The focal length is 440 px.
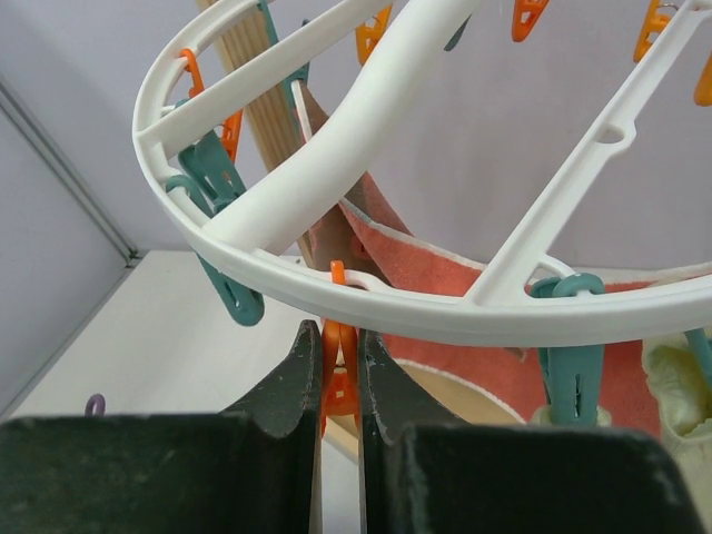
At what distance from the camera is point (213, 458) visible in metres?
0.032

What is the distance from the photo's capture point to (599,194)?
586 millimetres

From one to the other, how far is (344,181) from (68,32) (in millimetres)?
728

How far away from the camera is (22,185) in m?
0.815

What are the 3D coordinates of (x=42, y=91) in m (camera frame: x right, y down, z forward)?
(-0.544, -0.311, 0.749)

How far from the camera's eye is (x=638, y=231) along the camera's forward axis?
60.9 centimetres

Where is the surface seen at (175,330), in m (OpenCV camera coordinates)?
(-0.326, 0.109, 0.783)

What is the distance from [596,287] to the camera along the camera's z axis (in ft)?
0.364

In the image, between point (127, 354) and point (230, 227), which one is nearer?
point (230, 227)

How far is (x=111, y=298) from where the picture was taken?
897 millimetres

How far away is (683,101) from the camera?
1.562ft

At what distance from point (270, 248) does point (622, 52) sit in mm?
500

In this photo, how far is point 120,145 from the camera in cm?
79.0

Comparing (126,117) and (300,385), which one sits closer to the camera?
(300,385)

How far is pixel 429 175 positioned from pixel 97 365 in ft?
2.163

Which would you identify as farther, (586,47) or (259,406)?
(586,47)

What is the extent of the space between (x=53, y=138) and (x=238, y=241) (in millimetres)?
916
